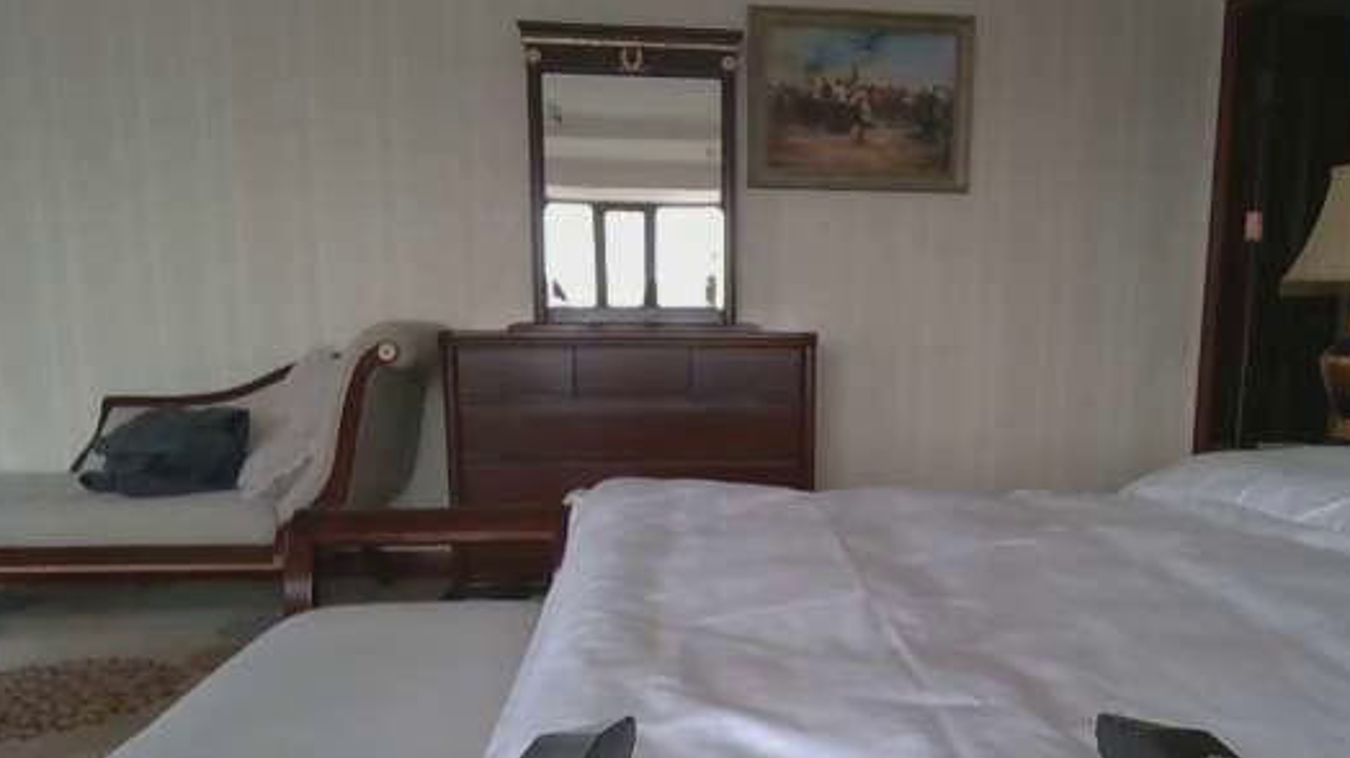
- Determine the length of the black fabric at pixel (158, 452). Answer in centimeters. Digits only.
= 42
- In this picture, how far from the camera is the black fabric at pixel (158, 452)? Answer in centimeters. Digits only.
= 291
